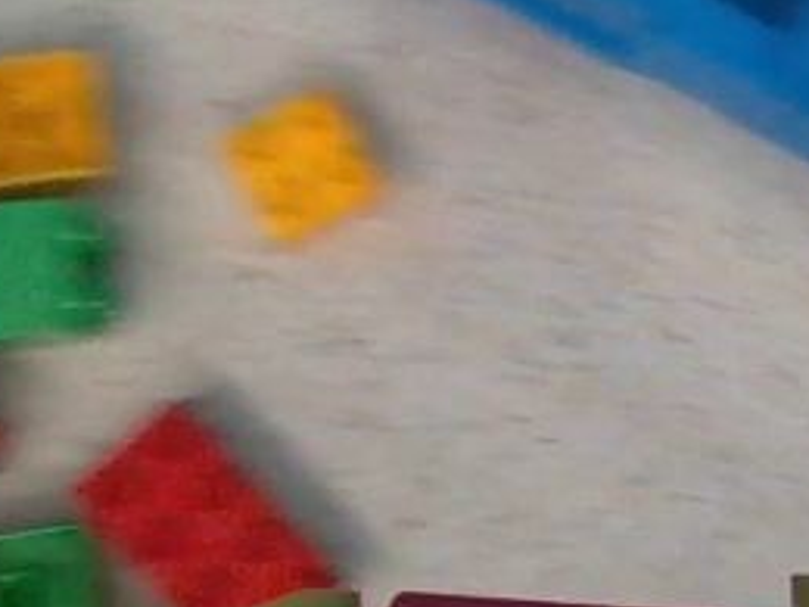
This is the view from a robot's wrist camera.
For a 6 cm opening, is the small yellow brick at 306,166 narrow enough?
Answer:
Yes.
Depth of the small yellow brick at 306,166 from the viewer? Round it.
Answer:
Around 30 cm.
